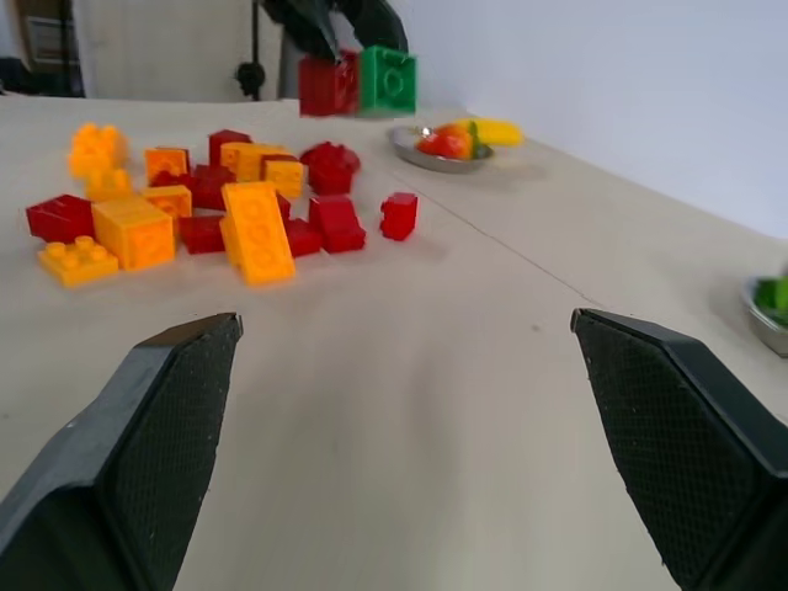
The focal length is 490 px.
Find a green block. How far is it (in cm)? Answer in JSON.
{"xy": [387, 68], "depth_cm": 28.1}
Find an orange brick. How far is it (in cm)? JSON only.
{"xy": [253, 228], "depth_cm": 31.7}
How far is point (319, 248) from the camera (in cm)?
36.7
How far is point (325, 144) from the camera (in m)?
0.519
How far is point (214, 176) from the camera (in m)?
0.410
